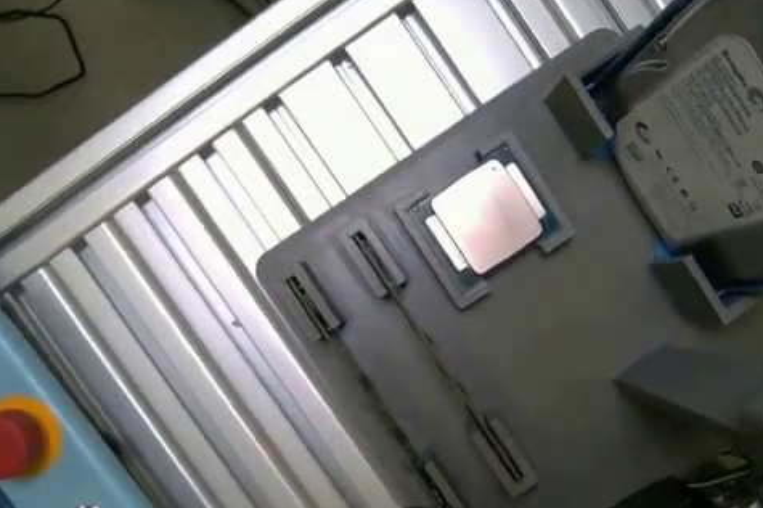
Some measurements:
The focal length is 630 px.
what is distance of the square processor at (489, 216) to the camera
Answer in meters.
It's roughly 0.291 m from the lens.
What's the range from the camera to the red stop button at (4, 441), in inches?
It's 10.4 in away.
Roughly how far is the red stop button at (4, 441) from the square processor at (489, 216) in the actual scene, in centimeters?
My estimate is 23.2 cm.
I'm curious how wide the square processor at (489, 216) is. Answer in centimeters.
I'd estimate 4.7 cm.
